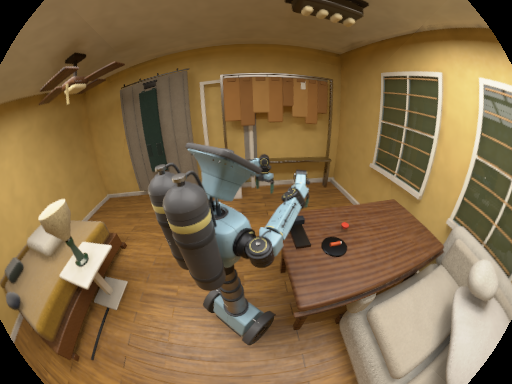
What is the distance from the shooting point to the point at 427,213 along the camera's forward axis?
1.348 m

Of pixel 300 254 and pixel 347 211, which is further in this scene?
pixel 347 211

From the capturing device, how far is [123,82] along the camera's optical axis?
236.9 cm

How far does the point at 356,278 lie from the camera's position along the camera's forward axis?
85.1cm

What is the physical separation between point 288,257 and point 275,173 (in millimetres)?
2812

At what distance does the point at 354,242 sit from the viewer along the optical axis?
112.7cm

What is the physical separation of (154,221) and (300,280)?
2.724 metres

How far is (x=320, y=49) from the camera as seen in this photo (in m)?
2.473

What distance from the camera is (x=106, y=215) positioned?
2.779 metres

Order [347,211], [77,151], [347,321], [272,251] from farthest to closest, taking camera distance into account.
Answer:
[77,151] → [347,211] → [347,321] → [272,251]

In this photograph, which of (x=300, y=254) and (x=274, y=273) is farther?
(x=274, y=273)

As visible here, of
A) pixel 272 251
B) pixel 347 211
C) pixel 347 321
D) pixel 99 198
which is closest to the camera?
pixel 272 251

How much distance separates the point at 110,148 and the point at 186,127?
2.241 metres

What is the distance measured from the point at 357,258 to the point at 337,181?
3.064 metres

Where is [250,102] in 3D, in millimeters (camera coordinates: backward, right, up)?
(-2713, -95, 1553)

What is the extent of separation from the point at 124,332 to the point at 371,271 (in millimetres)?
2296

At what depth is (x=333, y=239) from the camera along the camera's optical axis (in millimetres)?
1161

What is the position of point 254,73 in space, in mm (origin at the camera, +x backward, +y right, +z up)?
(-2497, -26, 2053)

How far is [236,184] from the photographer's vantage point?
0.658 metres

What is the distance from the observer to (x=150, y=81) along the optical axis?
88.63 inches

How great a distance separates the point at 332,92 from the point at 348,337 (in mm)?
3669

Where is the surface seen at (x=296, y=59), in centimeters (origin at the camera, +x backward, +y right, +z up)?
(-261.1, 79.3, 259.4)
